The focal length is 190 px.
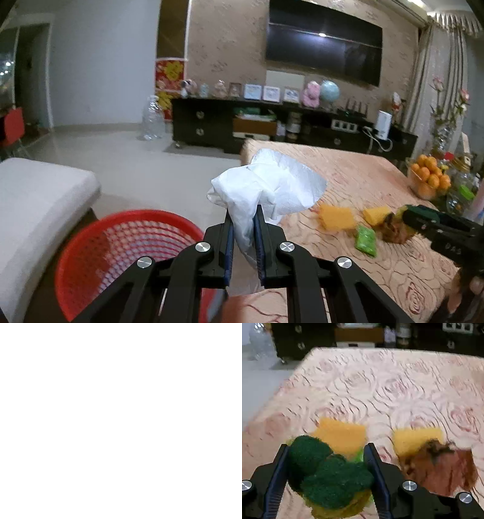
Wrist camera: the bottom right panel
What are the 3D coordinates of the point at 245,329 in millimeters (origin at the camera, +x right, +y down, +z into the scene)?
(-1310, -1040, 1738)

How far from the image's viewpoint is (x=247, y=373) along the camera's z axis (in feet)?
4.743

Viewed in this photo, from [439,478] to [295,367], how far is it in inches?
58.79

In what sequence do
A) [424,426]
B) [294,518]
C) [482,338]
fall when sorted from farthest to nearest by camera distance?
[482,338] > [424,426] > [294,518]

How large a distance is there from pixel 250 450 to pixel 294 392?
183mm

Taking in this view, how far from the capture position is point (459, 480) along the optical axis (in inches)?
8.30

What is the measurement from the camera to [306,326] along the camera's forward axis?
1.274m

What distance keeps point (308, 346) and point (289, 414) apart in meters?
1.201

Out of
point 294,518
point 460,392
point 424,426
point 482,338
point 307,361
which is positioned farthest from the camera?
point 482,338

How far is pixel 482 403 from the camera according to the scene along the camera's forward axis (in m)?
0.381

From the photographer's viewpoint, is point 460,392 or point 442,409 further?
point 460,392

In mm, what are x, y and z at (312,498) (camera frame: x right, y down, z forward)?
(-23, 39, 89)

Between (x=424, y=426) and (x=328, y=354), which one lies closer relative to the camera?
(x=424, y=426)

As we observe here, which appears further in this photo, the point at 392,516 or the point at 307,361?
the point at 307,361

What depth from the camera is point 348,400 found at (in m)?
0.393

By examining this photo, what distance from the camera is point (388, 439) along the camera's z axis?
30.8 cm

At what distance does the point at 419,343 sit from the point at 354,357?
0.847m

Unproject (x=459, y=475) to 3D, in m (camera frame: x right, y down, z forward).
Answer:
(0.117, 0.066, 0.208)

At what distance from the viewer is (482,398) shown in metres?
0.396

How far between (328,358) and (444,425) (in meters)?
0.394

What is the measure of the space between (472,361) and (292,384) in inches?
22.51

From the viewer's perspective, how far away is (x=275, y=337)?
1333mm

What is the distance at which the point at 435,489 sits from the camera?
21.6cm
